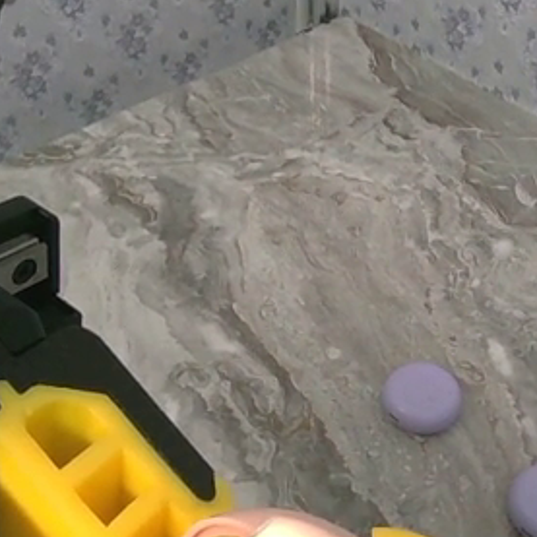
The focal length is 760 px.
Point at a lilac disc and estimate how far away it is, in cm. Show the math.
Pixel: (419, 392)
Endpoints: (382, 399), (460, 399)
Size in pixels = 460 − 382 = 78 px
Actual size ≈ 4.9 cm
Depth = focal length × actual size ÷ size in pixels = 760 × 4.9 ÷ 78 = 47.7 cm
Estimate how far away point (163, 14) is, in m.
0.79
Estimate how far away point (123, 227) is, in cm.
62.0
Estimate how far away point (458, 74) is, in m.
0.80
